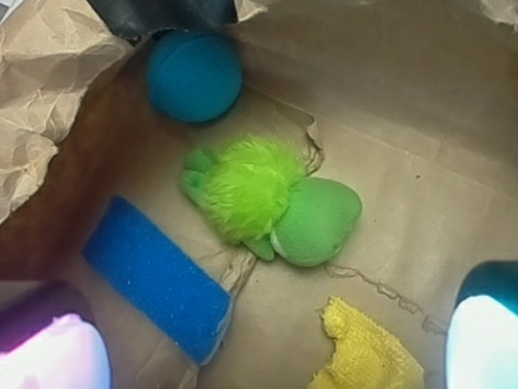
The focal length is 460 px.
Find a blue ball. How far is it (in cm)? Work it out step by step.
Pixel: (194, 77)
Edges: (148, 76), (241, 76)
Apparent size = 241 - 148 = 93 px
Real size ≈ 4.1 cm
Depth = focal length · real size / apparent size = 460 · 4.1 / 93 = 20.3 cm
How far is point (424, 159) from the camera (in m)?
0.210
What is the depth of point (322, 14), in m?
0.189
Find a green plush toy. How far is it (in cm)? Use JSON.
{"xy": [252, 188], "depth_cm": 17.4}
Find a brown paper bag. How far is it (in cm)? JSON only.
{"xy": [460, 77], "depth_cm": 19.2}
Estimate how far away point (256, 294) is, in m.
0.196
